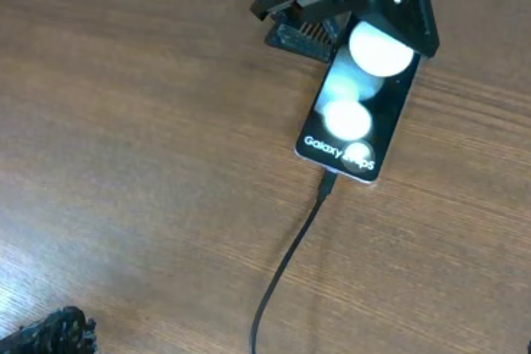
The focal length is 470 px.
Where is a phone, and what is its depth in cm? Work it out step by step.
Position in the image: (354, 114)
Endpoints: (323, 86), (398, 117)
Apparent size = √((398 - 323)² + (117 - 86)²) = 81 px
True size ≈ 7.1 cm
Distance from the camera = focal length × true size / apparent size = 470 × 7.1 / 81 = 41.2 cm
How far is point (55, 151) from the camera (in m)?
0.449
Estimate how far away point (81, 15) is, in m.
0.505
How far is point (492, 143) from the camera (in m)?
0.374
